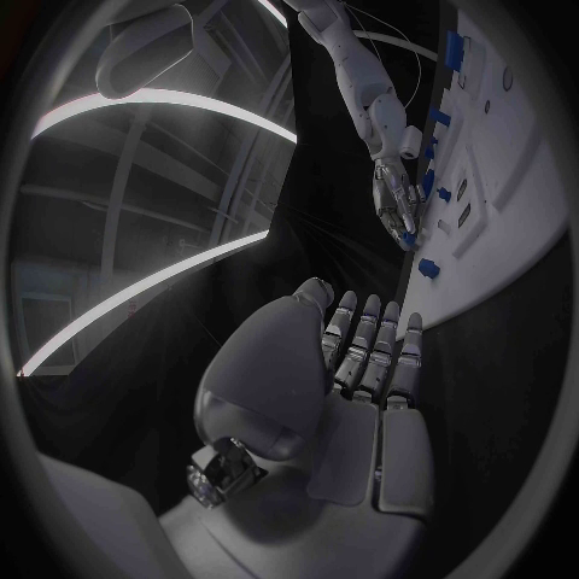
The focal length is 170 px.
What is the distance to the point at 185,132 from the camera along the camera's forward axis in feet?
4.22

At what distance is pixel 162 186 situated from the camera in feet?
4.45

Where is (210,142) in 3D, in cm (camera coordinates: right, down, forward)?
(-100.8, -145.2, 158.4)

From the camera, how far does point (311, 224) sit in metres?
1.42

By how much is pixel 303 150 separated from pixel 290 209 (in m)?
0.47

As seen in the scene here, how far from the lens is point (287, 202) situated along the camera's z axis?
1.48 metres

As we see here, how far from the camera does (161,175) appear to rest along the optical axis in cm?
128.6

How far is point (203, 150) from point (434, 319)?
7.648 feet

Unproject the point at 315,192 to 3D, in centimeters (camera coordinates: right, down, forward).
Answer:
(20.3, -69.4, 136.4)

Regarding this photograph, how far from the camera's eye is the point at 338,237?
134.4cm

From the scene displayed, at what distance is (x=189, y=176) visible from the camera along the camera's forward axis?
1.58 meters

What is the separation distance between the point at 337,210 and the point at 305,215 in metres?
0.28

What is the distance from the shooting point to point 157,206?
141.3 centimetres

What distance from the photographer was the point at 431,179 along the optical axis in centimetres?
20.8

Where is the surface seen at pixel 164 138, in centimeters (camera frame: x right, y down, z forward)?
(-134.5, -128.3, 114.1)
